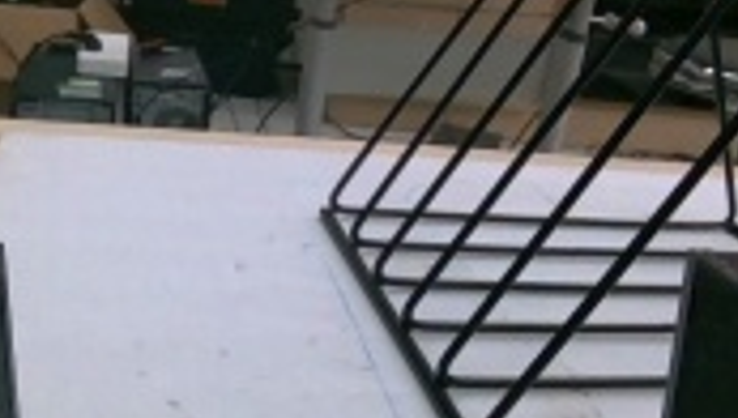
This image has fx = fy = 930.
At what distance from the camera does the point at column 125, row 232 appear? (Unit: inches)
It's 13.4 inches away.
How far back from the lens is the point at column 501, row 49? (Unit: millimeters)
Looks like 2127 millimeters.
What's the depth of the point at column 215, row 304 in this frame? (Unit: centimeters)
I'd say 30.1 centimeters.
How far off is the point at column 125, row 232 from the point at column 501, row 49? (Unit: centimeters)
Straight line: 186.1 centimeters.
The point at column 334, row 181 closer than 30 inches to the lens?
Yep.
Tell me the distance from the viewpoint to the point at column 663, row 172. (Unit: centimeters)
Somewhere near 50.7 centimeters.
